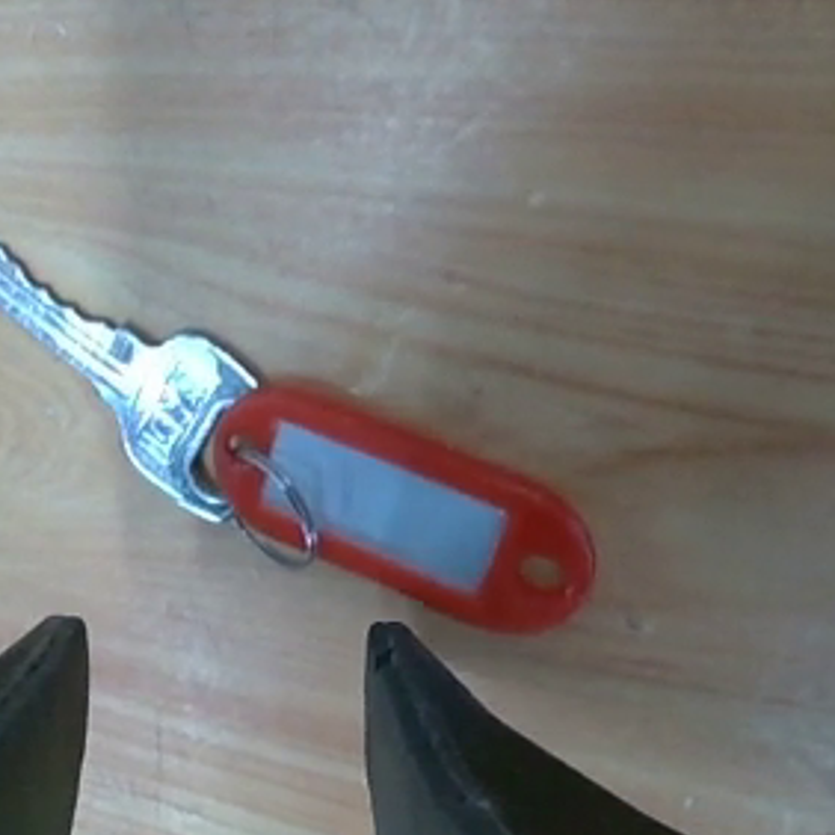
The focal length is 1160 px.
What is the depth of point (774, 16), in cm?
9.6
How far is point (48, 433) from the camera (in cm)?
16.4
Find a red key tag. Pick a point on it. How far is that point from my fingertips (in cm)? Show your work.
Where the fingertips would meet: at (222, 650), depth ≈ 14.9 cm
Red key tag: at (416, 513), depth ≈ 13.8 cm
Forward = object depth - fingertip depth = 13.8 - 14.9 = -1.1 cm
Right of the fingertips ≈ 2.4 cm
Down from the fingertips ≈ -1.8 cm
Distance = √(forward² + right² + down²) = √((-1.1)² + 2.4² + (-1.8)²) = 3.2 cm
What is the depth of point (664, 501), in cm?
12.5
